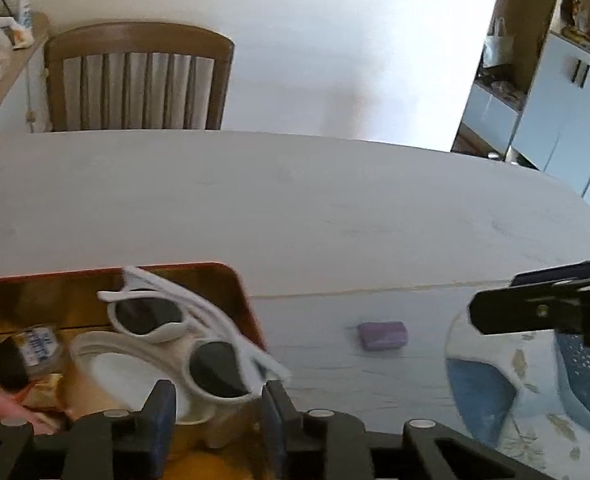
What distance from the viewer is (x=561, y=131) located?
2.29 meters

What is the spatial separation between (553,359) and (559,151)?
2400mm

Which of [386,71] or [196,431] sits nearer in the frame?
[196,431]

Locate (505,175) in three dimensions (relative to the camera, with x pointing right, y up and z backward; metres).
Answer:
(0.353, 0.111, -0.714)

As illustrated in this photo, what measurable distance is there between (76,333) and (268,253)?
0.623ft

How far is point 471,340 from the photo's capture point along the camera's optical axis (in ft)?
1.27

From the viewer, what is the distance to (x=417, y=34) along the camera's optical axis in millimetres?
1275

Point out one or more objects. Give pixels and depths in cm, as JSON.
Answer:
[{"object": "wooden chair", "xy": [139, 78], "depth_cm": 105.9}, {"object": "white sunglasses", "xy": [217, 369], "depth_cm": 22.7}, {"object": "small purple block", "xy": [382, 336], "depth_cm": 35.3}, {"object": "red tin", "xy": [227, 289], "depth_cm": 30.1}]

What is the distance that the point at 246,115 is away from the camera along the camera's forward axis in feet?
4.19

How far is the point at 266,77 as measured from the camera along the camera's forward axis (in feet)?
4.01

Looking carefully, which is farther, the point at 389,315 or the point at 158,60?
the point at 158,60

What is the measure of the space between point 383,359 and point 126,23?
97.2 cm

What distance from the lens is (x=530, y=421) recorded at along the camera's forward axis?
0.33m

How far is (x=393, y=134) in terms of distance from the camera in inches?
57.92

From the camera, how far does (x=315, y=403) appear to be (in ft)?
0.99

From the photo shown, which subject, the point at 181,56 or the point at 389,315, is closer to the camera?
the point at 389,315

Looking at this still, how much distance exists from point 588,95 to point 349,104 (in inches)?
65.12

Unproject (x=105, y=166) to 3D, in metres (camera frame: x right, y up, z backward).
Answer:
(-0.210, 0.085, -0.486)
